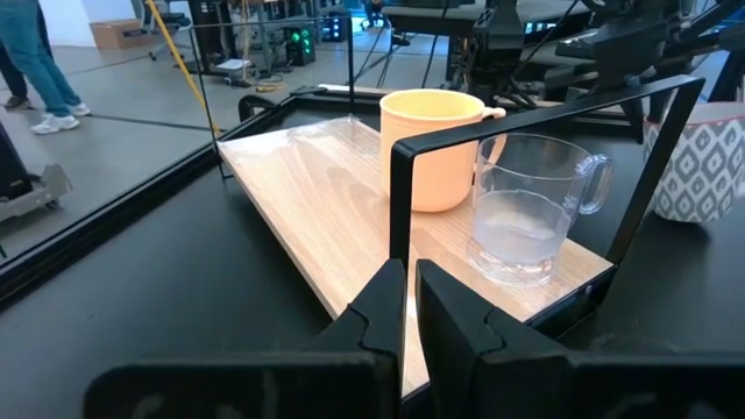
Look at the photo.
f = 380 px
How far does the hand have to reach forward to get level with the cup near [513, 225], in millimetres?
The cup near [513, 225] is 139 millimetres ahead.
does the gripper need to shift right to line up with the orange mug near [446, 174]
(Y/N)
Y
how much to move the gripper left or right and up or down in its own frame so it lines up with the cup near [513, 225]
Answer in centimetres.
You'd move 8 centimetres right and 4 centimetres down.
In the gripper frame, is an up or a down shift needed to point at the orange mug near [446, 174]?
Shift down.
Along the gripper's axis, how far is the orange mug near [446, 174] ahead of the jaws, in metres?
The orange mug near [446, 174]: 0.21 metres.
